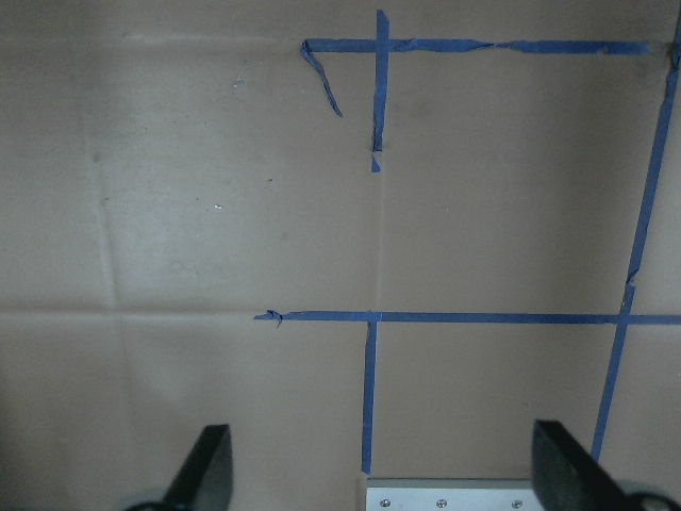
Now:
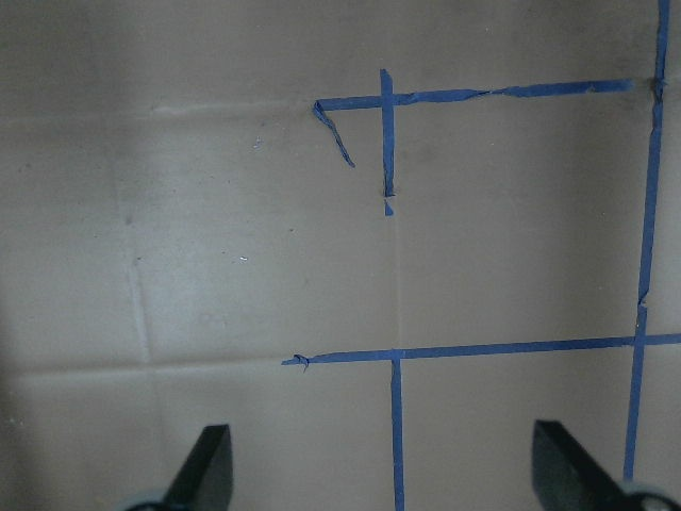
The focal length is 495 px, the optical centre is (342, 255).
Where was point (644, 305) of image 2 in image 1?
[632, 283]
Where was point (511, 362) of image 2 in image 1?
[489, 332]
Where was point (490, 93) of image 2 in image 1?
[494, 45]
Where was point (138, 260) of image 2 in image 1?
[107, 201]
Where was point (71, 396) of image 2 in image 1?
[35, 337]
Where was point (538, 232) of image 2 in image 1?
[531, 201]
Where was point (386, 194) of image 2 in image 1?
[374, 148]
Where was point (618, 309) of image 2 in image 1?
[605, 286]
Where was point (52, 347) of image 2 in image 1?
[15, 286]
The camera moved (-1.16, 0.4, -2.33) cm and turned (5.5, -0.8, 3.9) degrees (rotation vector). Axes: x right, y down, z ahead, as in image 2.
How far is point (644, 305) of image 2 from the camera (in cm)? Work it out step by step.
Same point in image 1: (632, 283)
Lens distortion: small
Corrected for the turn = (632, 283) rotated by (-5.5, 0.8, -3.9) degrees = (647, 311)
Shift in y = 311 - 305 = 6 px, too small to triangulate
Depth ≈ 47.8 cm
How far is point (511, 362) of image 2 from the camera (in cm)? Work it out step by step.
Same point in image 1: (489, 332)
Lens distortion: small
Corrected for the turn = (489, 332) rotated by (-5.5, 0.8, -3.9) degrees = (506, 371)
Shift in y = 371 - 362 = 9 px, too small to triangulate
Depth ≈ 49.2 cm
